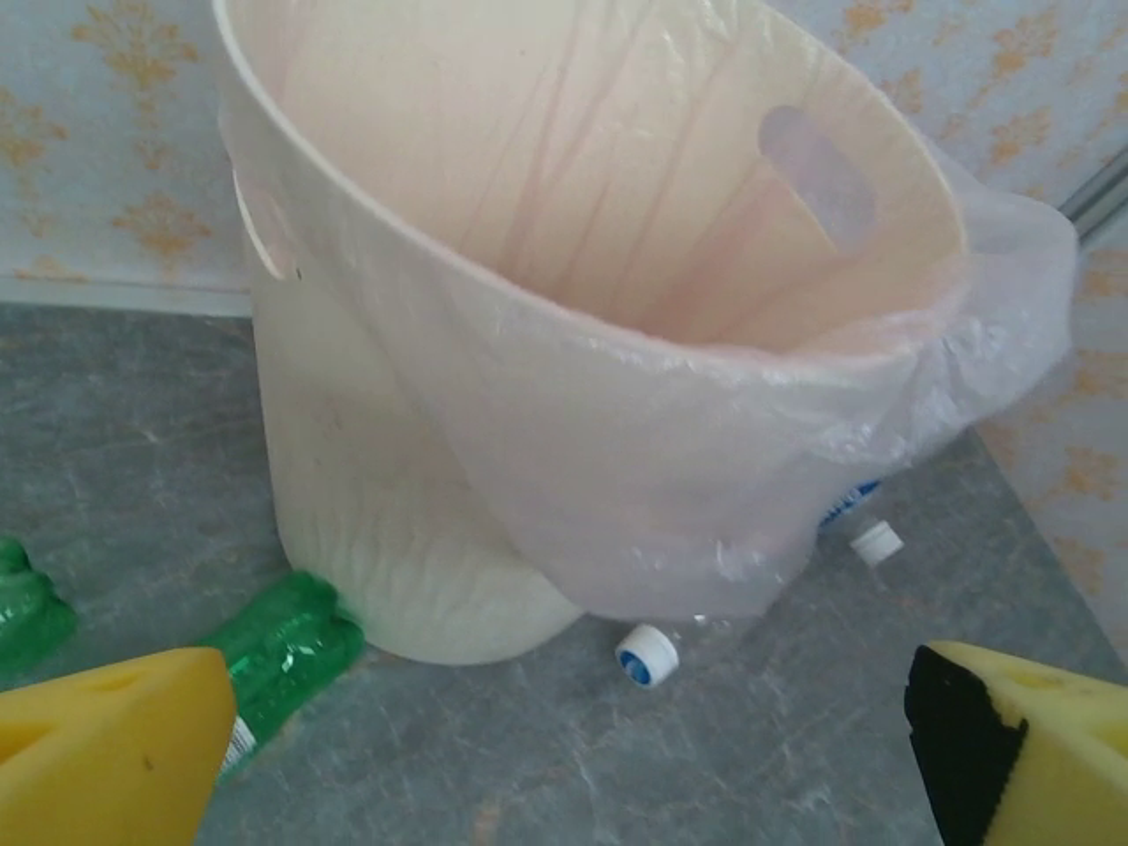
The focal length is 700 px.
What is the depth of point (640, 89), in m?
0.36
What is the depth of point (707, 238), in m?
0.38
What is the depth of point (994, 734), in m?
0.07
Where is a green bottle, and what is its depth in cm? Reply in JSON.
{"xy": [288, 644], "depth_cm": 32.4}
